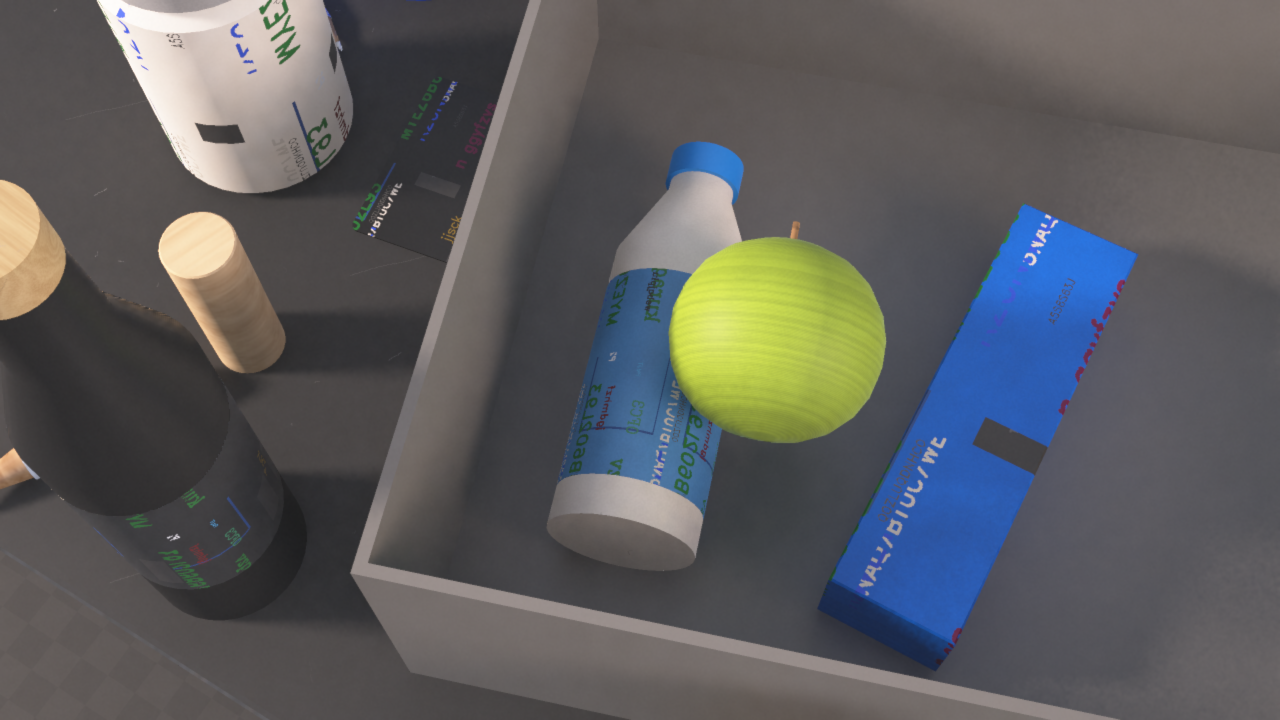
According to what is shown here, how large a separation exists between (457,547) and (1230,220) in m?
0.351

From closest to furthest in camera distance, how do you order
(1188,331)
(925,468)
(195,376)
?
(195,376)
(925,468)
(1188,331)

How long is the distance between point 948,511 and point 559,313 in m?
0.179

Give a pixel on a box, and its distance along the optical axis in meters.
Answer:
[977, 439], 0.523 meters

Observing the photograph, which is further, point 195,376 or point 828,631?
point 828,631

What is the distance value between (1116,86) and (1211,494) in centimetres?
17.7

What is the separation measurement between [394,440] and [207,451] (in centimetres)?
5.6

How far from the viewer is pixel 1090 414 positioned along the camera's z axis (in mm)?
569

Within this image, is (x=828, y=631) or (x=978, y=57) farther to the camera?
(x=978, y=57)

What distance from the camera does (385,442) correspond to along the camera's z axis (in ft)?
1.862

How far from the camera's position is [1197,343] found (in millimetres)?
583

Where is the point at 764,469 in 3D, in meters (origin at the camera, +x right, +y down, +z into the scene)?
(0.049, 0.043, 0.559)

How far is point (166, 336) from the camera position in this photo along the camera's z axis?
0.414 metres

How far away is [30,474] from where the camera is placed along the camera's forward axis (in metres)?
0.552

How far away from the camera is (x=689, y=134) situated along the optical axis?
0.628 meters

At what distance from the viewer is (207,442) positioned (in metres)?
0.431

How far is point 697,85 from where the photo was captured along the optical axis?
2.097ft

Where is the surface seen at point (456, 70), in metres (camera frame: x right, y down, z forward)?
(-0.083, -0.131, 0.647)

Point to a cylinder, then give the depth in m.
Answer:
(222,291), 0.522 m
